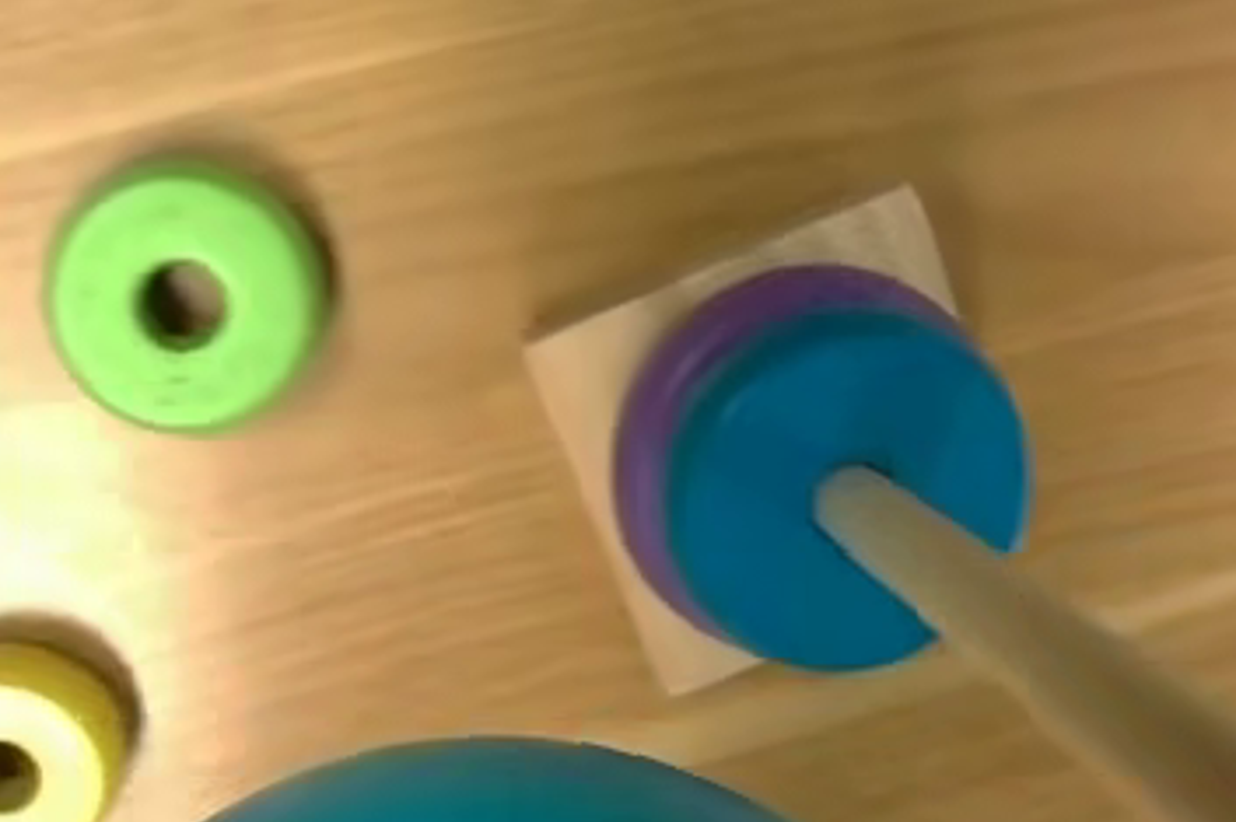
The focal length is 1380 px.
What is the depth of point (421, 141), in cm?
27.4
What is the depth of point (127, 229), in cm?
25.4
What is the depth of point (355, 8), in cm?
26.6
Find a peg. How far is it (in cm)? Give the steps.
Pixel: (1136, 729)
Endpoints: (1080, 757), (1156, 666)
Apparent size = sqrt((1156 - 1080)^2 + (757 - 666)^2) = 119 px
Physical size ≈ 1.3 cm
Depth = focal length * physical size / apparent size = 1380 * 1.3 / 119 = 15.1 cm
